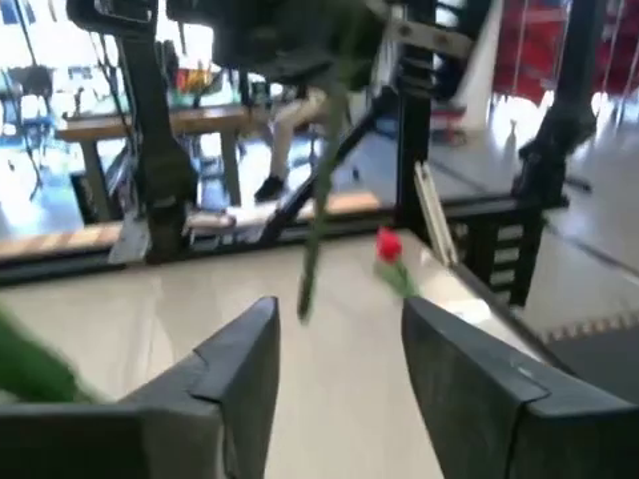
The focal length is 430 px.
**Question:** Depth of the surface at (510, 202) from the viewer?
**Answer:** 2.4 feet

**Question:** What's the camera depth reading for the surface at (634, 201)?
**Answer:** 10.0 feet

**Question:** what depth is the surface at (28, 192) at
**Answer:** 11.2 feet

